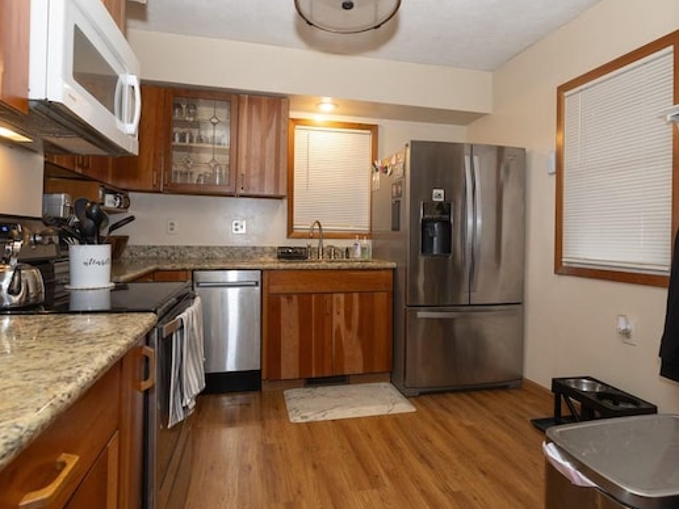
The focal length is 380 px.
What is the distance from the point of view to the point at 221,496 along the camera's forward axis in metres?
1.58

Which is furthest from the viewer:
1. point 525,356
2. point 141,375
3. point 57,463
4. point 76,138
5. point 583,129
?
point 525,356

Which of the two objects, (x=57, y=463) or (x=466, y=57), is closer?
(x=57, y=463)

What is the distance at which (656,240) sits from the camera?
78.7 inches

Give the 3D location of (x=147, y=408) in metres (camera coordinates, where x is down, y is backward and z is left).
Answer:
(0.45, -1.09, 0.56)

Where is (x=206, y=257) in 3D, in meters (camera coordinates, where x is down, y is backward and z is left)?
(0.03, -3.09, 1.10)

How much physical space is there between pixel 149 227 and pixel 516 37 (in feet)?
10.3

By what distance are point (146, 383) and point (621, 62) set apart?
282 cm

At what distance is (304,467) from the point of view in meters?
1.80

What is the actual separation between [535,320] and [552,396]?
524 mm

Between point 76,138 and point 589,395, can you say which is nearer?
point 76,138

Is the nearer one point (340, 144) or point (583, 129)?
point (583, 129)

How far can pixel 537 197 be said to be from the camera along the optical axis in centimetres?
281

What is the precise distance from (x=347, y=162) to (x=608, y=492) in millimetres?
2887

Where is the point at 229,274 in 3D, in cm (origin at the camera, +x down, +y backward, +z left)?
(14, -258, 76)

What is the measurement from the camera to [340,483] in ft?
5.56

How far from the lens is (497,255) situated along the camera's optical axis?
2800 mm

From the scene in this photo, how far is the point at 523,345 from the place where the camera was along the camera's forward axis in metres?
2.91

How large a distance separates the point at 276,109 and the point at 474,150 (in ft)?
5.01

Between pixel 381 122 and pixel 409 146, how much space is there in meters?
0.98

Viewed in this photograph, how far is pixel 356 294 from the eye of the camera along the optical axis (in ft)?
9.15

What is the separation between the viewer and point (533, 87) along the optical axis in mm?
2847

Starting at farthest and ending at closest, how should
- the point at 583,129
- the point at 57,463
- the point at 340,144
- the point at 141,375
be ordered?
the point at 340,144 → the point at 583,129 → the point at 141,375 → the point at 57,463
